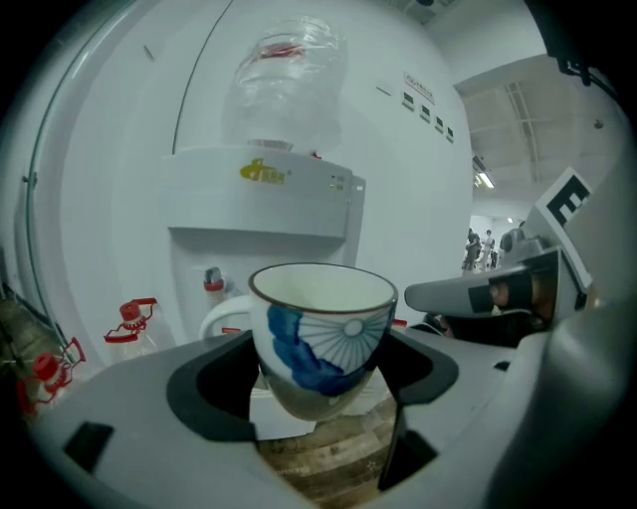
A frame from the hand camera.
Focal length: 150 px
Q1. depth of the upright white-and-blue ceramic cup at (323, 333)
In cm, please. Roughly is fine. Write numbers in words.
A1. six centimetres

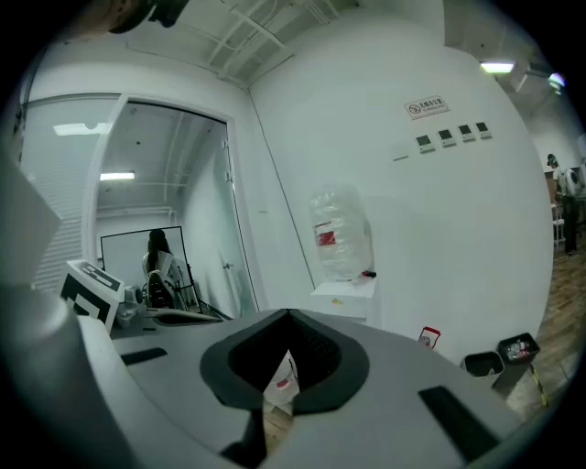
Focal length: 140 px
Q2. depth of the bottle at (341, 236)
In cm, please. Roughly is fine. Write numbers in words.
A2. fifty-eight centimetres

